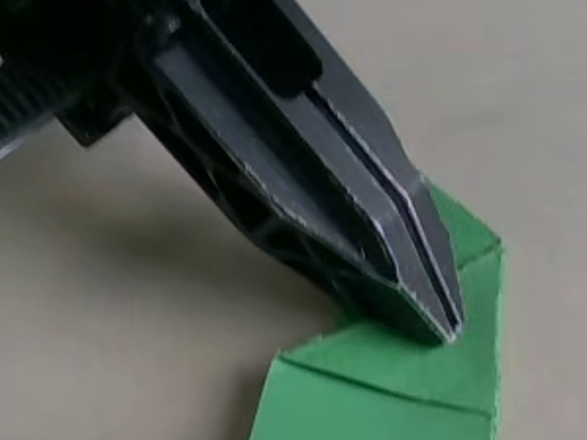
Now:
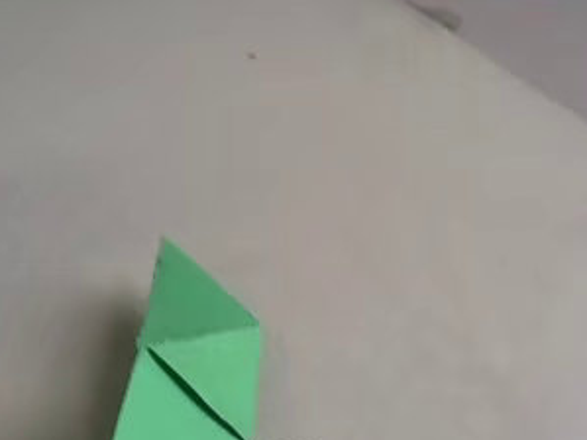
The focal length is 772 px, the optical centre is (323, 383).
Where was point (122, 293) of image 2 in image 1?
hidden
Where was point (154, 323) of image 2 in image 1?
moved
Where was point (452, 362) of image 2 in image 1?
out of view
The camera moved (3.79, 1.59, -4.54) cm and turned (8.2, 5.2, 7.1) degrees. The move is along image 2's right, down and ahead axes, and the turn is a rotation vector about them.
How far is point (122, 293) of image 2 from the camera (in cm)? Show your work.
Same point in image 1: hidden, so can't triangulate
Estimated depth: about 24.1 cm
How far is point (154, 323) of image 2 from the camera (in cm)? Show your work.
Same point in image 1: it moved, so can't triangulate
Estimated depth: about 19.1 cm
